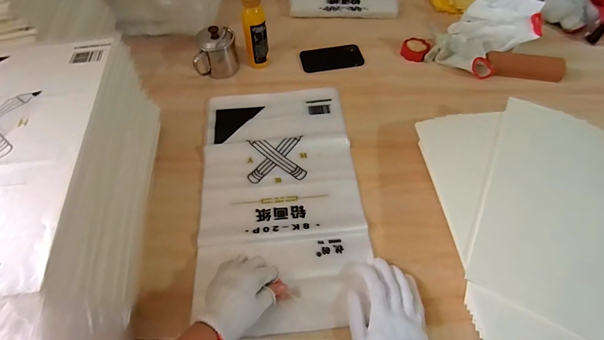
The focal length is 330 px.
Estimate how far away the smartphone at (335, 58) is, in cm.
81.2
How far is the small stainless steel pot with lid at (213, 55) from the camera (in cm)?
76.8
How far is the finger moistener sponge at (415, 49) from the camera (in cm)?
80.9
